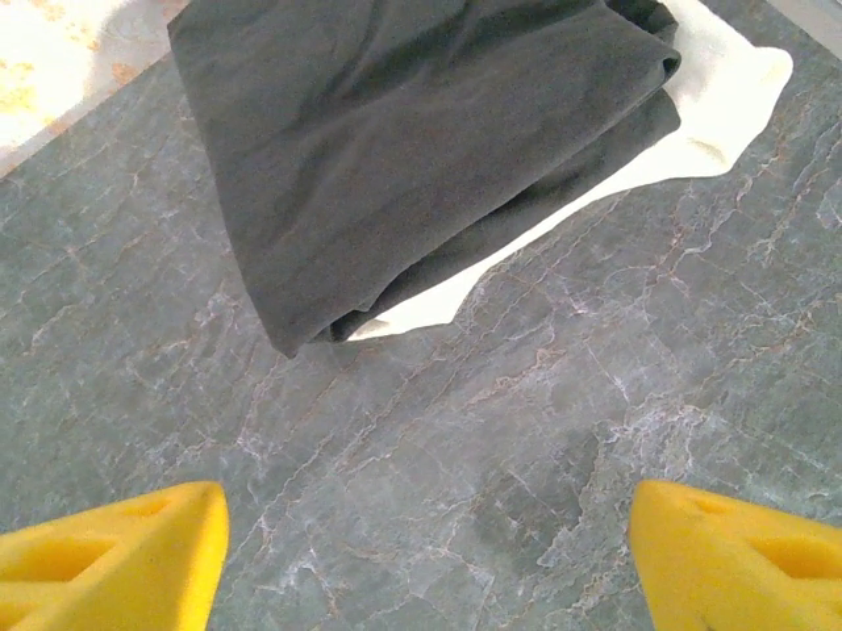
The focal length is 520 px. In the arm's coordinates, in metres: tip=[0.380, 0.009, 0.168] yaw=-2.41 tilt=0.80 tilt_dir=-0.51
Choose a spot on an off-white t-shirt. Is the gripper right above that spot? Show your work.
Off-white t-shirt: at (711, 105)
Spot straight below the gripper: (532, 481)
Offset right in the image ≈ 0.093 m
Offset up in the image ≈ 0.165 m
Image right, in the arm's axes = (cos(yaw), sin(yaw)) = (cos(-2.41), sin(-2.41)) = (-0.744, -0.668)
Image up, in the arm's axes = (-sin(yaw), cos(yaw)) = (0.668, -0.744)
Move = offset right * image right + offset up * image up = 0.093 * (-0.744, -0.668) + 0.165 * (0.668, -0.744) = (0.041, -0.185) m
Target = tip + move = (0.380, 0.009) + (0.041, -0.185) = (0.421, -0.176) m
Distance to move = sqrt(0.041^2 + (-0.185)^2) = 0.189 m
Lined up (within 0.02 m)? 0.189 >= 0.02, so no
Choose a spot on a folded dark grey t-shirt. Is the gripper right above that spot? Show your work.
Folded dark grey t-shirt: at (421, 146)
Spot straight below the gripper: (532, 481)
Offset right in the image ≈ -0.035 m
Offset up in the image ≈ 0.147 m
Image right, in the arm's axes = (cos(yaw), sin(yaw)) = (cos(-2.41), sin(-2.41)) = (-0.744, -0.668)
Image up, in the arm's axes = (-sin(yaw), cos(yaw)) = (0.668, -0.744)
Move = offset right * image right + offset up * image up = -0.035 * (-0.744, -0.668) + 0.147 * (0.668, -0.744) = (0.124, -0.086) m
Target = tip + move = (0.380, 0.009) + (0.124, -0.086) = (0.504, -0.077) m
Distance to move = sqrt(0.124^2 + (-0.086)^2) = 0.151 m
Lined up (within 0.02 m)? 0.151 >= 0.02, so no
